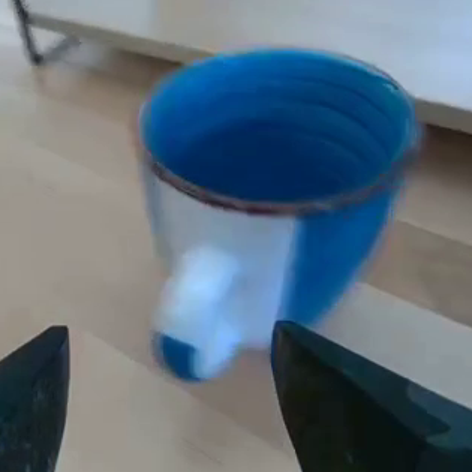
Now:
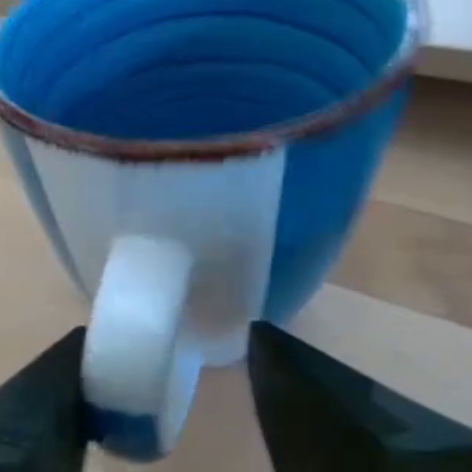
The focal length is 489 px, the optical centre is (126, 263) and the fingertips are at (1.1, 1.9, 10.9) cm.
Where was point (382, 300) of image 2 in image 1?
[396, 296]
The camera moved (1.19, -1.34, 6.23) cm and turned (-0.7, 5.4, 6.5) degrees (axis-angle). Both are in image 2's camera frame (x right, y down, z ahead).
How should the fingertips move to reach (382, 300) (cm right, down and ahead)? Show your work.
In image 1: (396, 296)
Lens distortion: small
With the camera's turn undone = (396, 296) rotated by (0.7, -5.4, -6.5) degrees = (340, 262)
Disparity in x = 340 − 382 = -42 px
Pixels from centre = 340 − 126 = 214 px
Depth = (focal length × move right − pixels from centre × move ahead) / disparity = (489 × 1.19 − 214 × 6.23) / (-42) = (581.91 − 1333.22) / (-42) = -751.31 / (-42) = 17.9 cm
Right of the camera = (x − centre x) × depth / focal length = (382 − 126) × 17.9 / 489 = 9.4 cm
Down from the camera = (y − centre y) × depth / focal length = (300 − 263) × 17.9 / 489 = 1.4 cm
From the fingertips = (right, down, depth) − fingertips = (9.4, 1.4, 17.9) − (1.1, 1.9, 10.9) = (8.3, -0.5, 7.0) cm
If I closed now, would that point be between the fingertips? no
